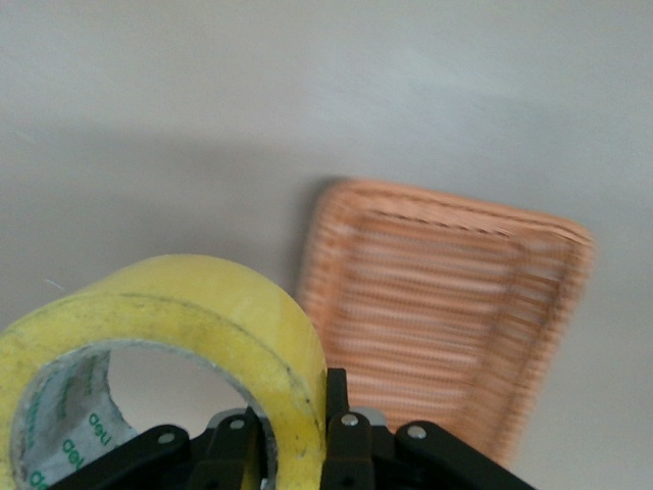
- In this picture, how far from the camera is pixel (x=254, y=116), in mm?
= 360
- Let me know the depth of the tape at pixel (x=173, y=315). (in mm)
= 100
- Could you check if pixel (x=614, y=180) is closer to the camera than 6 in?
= no
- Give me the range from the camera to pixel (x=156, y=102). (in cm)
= 35.4
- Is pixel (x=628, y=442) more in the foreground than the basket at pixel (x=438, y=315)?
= no
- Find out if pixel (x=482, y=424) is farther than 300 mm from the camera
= yes
